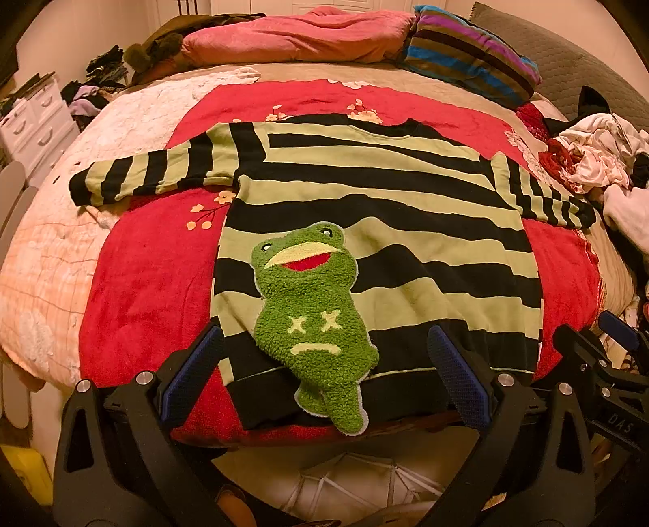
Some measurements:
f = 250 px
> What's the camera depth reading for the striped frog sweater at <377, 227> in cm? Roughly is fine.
Looking through the camera, the striped frog sweater at <377, 227> is about 26 centimeters away.
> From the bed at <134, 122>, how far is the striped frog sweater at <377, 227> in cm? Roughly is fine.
The actual distance between the bed at <134, 122> and the striped frog sweater at <377, 227> is close to 69 centimeters.
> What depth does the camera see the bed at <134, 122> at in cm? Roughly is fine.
The camera sees the bed at <134, 122> at a depth of 45 centimeters.
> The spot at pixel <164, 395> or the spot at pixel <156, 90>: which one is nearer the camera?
Between the spot at pixel <164, 395> and the spot at pixel <156, 90>, the lens is nearest to the spot at pixel <164, 395>.
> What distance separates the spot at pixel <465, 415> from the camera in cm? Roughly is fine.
The spot at pixel <465, 415> is at a depth of 7 centimeters.
